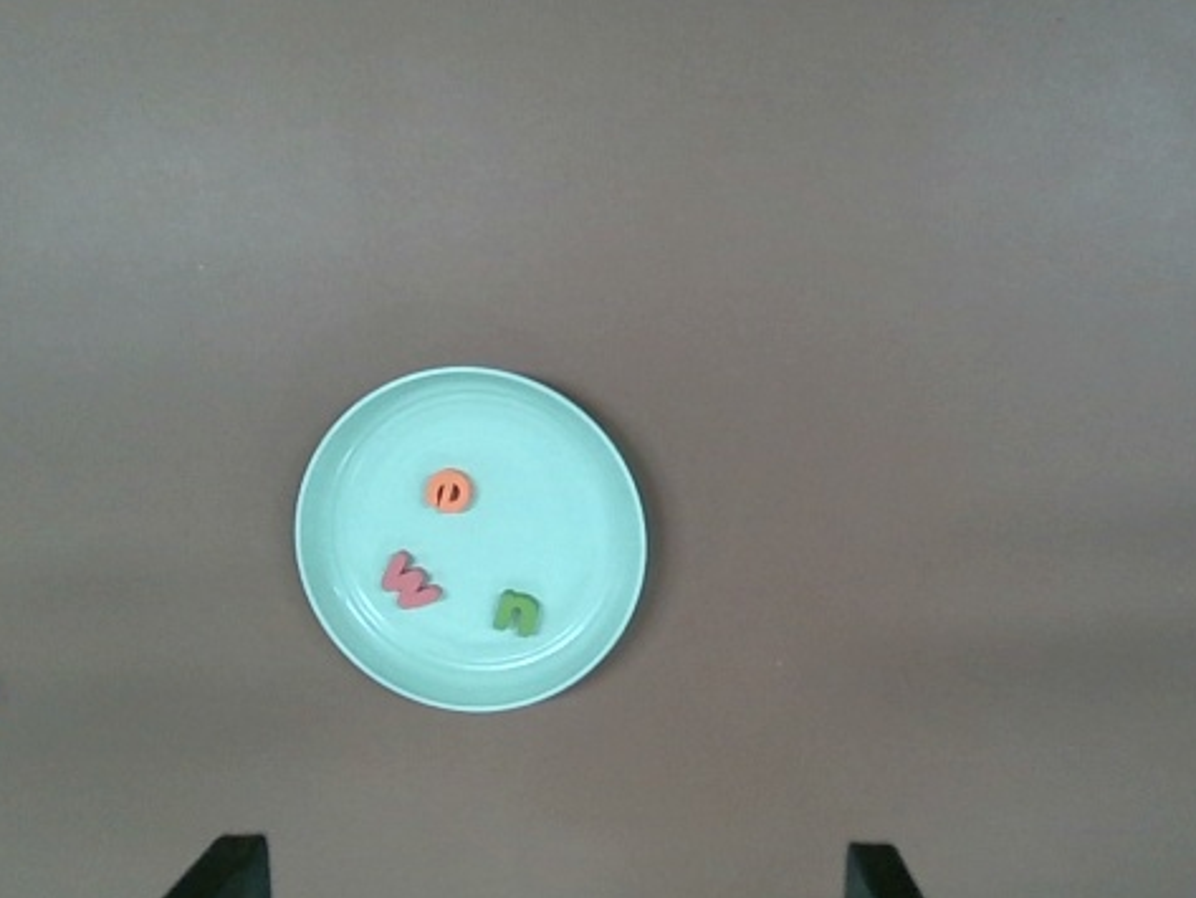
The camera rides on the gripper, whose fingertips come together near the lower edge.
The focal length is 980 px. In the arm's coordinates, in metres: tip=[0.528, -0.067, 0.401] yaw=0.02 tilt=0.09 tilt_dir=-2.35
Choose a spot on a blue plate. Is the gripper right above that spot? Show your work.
Blue plate: at (537, 572)
Where the gripper would land: (652, 485)
Error right in the picture ≈ -0.066 m
Error up in the picture ≈ -0.051 m
Picture right, in the arm's axes = (cos(yaw), sin(yaw)) = (cos(0.02), sin(0.02)) = (1.000, 0.020)
Picture up, in the arm's axes = (-sin(yaw), cos(yaw)) = (-0.020, 1.000)
Move = error right × picture right + error up × picture up = -0.066 × (1.000, 0.020) + (-0.051) × (-0.020, 1.000) = (-0.065, -0.052) m
Target = tip + move = (0.528, -0.067) + (-0.065, -0.052) = (0.463, -0.119) m
Length of the move = √((-0.065)² + (-0.052)²) = 0.083 m
Lined up (within 0.02 m)? 0.083 ≥ 0.02, so no
